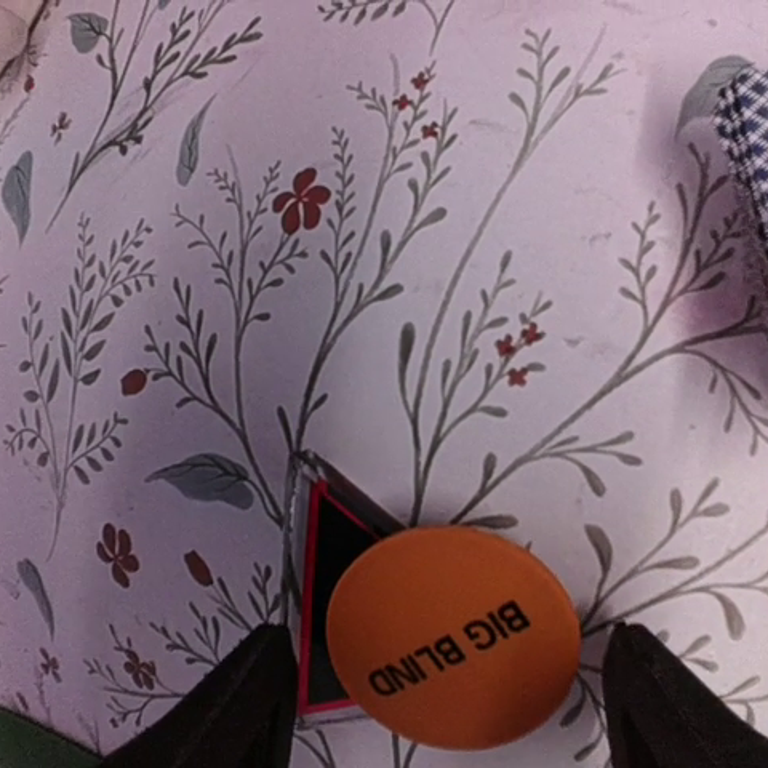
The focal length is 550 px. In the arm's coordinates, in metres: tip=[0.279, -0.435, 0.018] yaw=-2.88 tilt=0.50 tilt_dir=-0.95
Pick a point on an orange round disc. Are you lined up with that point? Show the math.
Orange round disc: at (455, 632)
Spot straight below the gripper: (450, 653)
Offset right in the image ≈ 0.002 m
Offset up in the image ≈ 0.006 m
Image right, in the arm's axes = (cos(yaw), sin(yaw)) = (cos(-2.88), sin(-2.88)) = (-0.966, -0.259)
Image up, in the arm's axes = (-sin(yaw), cos(yaw)) = (0.259, -0.966)
Move = offset right × image right + offset up × image up = 0.002 × (-0.966, -0.259) + 0.006 × (0.259, -0.966) = (0.000, -0.006) m
Goal = tip + move = (0.279, -0.435) + (0.000, -0.006) = (0.279, -0.441) m
Length of the move = √(0.000² + (-0.006)²) = 0.006 m
Lined up (within 0.02 m)? 0.006 < 0.02, so yes
